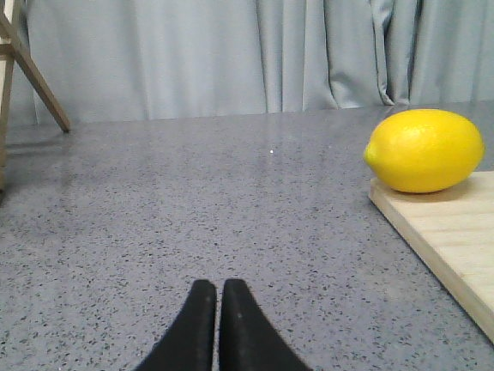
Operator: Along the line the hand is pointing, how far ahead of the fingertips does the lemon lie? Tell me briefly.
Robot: About 19.5 cm, forward only.
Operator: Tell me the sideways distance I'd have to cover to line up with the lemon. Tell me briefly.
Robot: For the lemon: 14.8 cm right.
